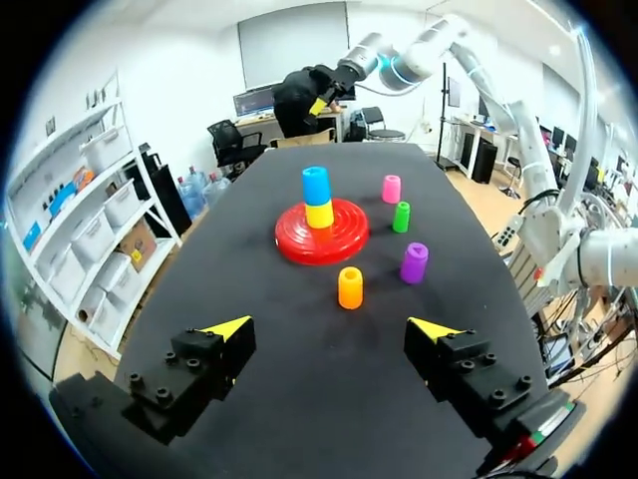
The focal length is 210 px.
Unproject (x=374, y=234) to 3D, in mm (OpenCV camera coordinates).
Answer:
(84, -18, 381)

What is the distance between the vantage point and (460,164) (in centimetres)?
251.0

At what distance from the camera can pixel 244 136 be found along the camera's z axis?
7.830 feet

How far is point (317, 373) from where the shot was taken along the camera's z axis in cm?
20.6

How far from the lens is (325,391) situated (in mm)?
189

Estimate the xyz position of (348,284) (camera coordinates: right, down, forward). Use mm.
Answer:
(23, 48, 243)

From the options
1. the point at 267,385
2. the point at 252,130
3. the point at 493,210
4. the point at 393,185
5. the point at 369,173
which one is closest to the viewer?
the point at 267,385

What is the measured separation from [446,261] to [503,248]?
0.33 m

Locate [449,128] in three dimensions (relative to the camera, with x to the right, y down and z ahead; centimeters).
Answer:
(190.3, -183.1, 256.0)

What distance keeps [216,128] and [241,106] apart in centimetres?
109.0

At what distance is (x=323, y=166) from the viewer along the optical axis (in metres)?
0.65

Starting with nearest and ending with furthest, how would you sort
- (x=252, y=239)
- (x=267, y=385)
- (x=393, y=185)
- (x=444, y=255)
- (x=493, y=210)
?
(x=267, y=385)
(x=444, y=255)
(x=252, y=239)
(x=393, y=185)
(x=493, y=210)

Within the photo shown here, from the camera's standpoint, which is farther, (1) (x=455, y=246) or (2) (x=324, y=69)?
(2) (x=324, y=69)

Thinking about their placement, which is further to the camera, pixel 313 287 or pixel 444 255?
pixel 444 255

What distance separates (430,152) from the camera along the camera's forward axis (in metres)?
3.08

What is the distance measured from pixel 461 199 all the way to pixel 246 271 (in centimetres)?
52.5

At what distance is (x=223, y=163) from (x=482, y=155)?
3201 mm

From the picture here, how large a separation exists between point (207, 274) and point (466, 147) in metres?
3.29

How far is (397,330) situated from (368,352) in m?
0.05

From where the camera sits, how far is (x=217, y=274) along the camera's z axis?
0.33m

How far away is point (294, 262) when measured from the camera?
34.1cm

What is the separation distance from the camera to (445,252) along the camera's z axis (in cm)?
32.8

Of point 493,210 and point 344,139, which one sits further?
point 344,139
